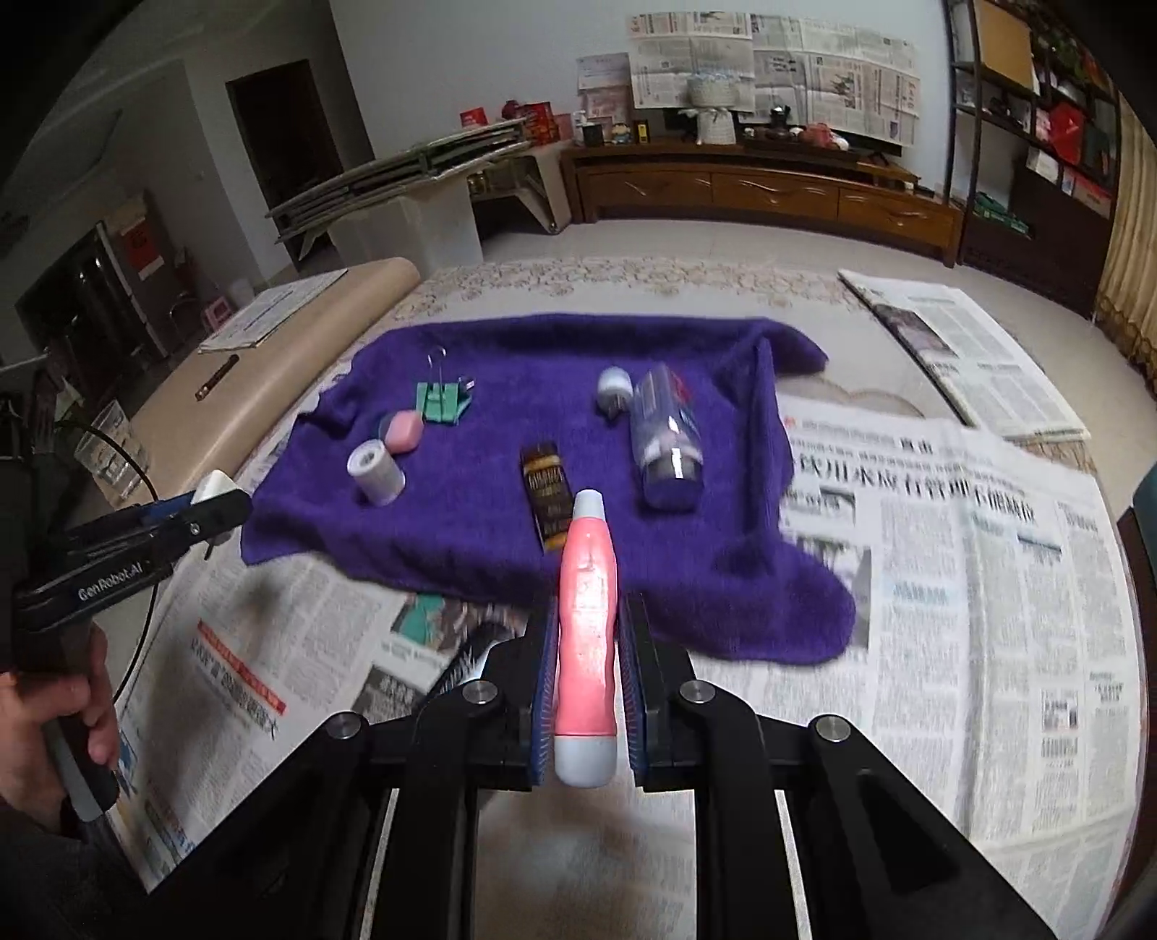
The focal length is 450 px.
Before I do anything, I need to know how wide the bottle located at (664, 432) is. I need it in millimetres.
37 millimetres.
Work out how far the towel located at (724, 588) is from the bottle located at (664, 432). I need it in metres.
0.091 metres.
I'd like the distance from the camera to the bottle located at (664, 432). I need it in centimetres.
22.4 centimetres.
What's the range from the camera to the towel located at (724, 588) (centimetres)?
16.6 centimetres.
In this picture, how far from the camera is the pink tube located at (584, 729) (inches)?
3.9 inches.
